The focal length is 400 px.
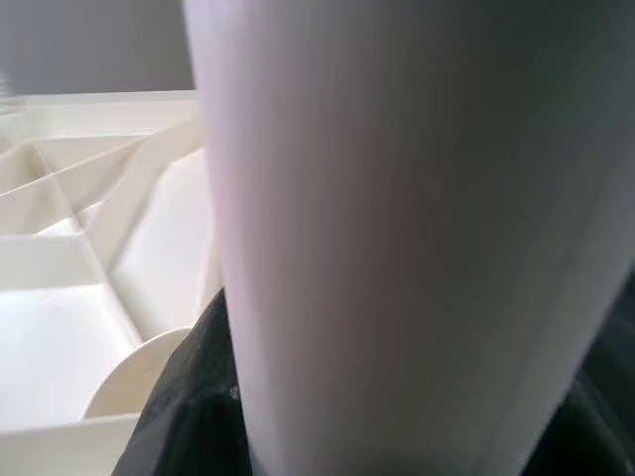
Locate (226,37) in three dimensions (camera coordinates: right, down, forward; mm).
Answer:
(-11, -24, 49)

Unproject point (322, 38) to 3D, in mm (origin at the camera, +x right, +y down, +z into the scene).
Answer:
(1, -21, 44)

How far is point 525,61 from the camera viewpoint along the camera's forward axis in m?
0.042

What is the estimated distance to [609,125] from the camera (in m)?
0.046

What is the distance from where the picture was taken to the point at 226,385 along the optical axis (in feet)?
0.202

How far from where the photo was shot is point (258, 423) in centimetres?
6.2

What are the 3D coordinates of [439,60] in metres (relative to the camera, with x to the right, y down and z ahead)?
(0.013, -0.018, 0.042)

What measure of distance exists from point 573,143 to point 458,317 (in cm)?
2.5

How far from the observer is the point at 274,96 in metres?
0.048

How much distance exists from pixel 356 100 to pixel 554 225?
0.094 ft

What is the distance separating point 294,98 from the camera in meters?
0.047

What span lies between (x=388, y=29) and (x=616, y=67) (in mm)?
25

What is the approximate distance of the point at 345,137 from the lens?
46 mm

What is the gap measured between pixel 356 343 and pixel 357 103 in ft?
0.103

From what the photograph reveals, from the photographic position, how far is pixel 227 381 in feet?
0.203

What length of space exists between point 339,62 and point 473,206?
0.073 feet

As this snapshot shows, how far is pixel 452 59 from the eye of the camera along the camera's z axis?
4.2cm

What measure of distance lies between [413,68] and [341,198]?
1.6cm
